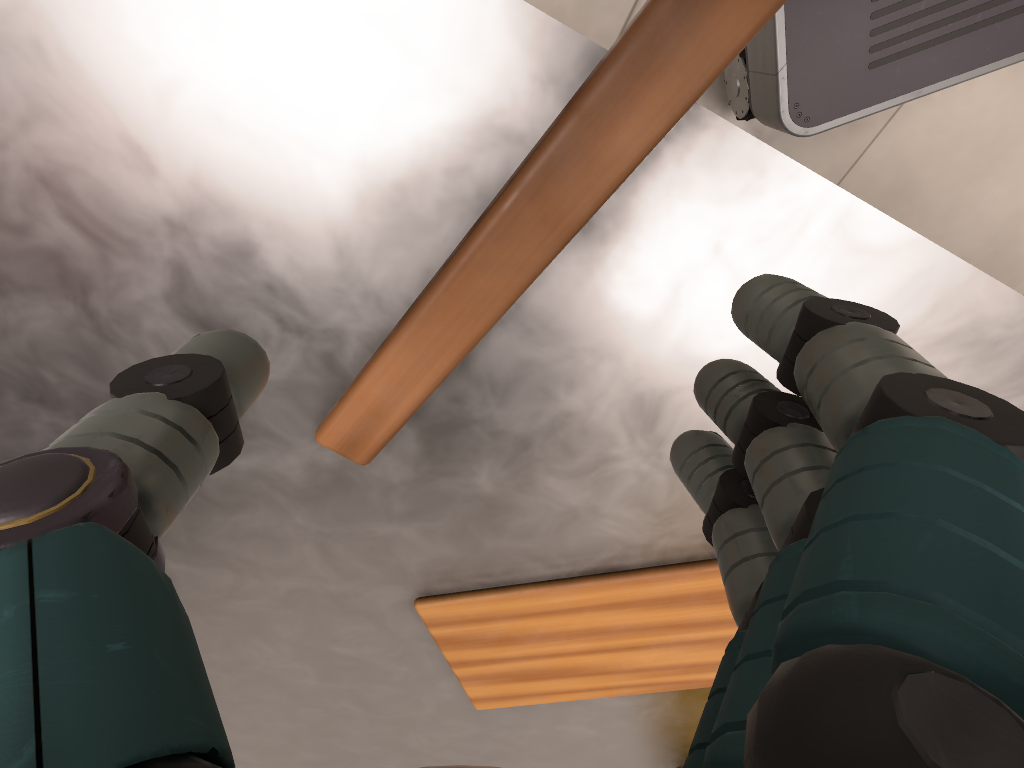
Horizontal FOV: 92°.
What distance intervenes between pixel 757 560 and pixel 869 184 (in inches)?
52.01

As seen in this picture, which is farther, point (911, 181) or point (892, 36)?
point (911, 181)

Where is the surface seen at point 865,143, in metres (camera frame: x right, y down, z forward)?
(0.771, -0.524, 1.084)

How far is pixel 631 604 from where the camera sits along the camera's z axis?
20.68 inches

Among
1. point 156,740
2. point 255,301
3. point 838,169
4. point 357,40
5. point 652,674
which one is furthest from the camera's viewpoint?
point 838,169

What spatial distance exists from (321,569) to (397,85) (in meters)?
0.450

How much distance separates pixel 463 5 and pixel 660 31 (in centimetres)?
9.8

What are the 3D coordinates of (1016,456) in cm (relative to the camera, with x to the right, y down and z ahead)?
(9.2, 1.3, 9.1)

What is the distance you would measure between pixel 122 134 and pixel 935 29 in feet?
3.423

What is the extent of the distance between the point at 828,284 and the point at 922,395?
0.267 meters

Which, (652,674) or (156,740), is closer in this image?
(156,740)

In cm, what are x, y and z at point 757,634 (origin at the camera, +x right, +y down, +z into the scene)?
(5.1, 5.2, 10.4)

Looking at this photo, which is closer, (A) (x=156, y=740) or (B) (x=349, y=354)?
(A) (x=156, y=740)

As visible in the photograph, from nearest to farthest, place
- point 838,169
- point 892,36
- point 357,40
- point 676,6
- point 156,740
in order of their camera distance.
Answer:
point 156,740 → point 676,6 → point 357,40 → point 892,36 → point 838,169

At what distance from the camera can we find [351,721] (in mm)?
721

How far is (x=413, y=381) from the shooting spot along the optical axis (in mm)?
350

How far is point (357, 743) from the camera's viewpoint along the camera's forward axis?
0.766 metres

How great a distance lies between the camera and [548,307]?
0.342 metres

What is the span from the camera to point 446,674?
0.640 m

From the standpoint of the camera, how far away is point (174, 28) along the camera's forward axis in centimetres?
25.3

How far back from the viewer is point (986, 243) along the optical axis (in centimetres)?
121.0

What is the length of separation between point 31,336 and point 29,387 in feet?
0.171

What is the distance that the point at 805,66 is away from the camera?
769 millimetres
